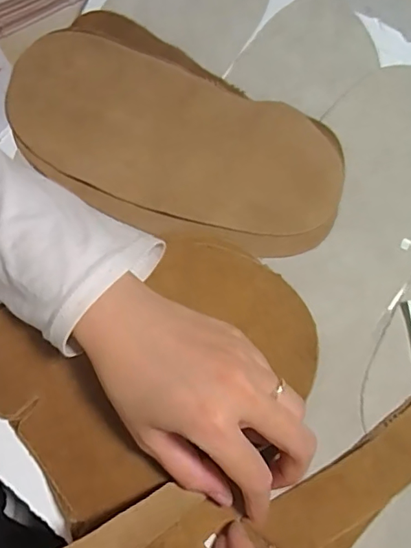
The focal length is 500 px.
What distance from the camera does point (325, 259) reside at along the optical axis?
1.099ft

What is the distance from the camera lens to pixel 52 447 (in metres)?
0.29

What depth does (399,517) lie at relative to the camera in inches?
11.51

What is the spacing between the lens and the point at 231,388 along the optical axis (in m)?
0.24

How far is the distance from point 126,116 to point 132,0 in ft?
0.31

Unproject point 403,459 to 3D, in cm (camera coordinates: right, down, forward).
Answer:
(11.1, 10.3, 29.5)

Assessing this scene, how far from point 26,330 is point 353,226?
0.22m

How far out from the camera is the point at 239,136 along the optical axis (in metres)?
0.33

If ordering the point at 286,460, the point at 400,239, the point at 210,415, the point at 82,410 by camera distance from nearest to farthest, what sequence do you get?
1. the point at 210,415
2. the point at 286,460
3. the point at 82,410
4. the point at 400,239

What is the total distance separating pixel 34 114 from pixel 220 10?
0.520 ft

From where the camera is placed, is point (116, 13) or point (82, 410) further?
point (116, 13)

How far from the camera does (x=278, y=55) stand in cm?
35.7

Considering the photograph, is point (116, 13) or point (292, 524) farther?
point (116, 13)

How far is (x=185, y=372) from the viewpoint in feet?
0.80

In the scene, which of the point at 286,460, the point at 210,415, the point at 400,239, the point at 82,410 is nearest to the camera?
the point at 210,415

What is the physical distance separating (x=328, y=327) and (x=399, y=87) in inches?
7.26

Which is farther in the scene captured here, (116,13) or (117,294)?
(116,13)

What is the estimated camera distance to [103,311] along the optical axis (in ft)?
0.82

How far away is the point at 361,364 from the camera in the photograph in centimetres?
31.7

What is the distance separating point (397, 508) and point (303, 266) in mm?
145

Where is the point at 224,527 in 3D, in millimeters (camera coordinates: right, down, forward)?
(9, 135, 280)

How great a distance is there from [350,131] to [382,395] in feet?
0.59

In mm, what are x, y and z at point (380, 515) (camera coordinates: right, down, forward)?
(96, 132, 292)
